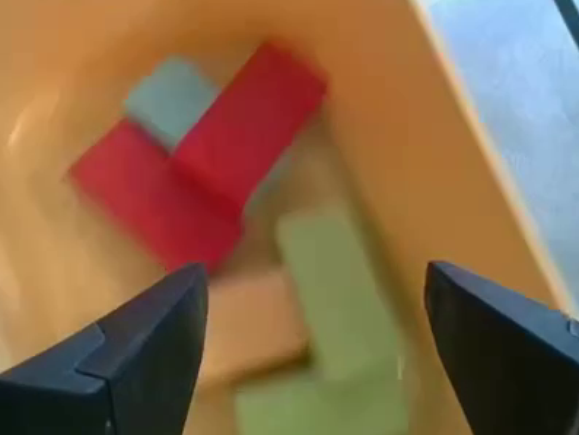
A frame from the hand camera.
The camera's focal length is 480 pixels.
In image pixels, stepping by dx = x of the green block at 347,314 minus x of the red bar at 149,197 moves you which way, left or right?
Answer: Right.
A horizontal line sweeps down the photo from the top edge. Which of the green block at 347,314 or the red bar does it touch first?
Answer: The red bar.
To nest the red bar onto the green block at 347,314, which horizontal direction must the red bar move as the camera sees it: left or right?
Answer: Right.
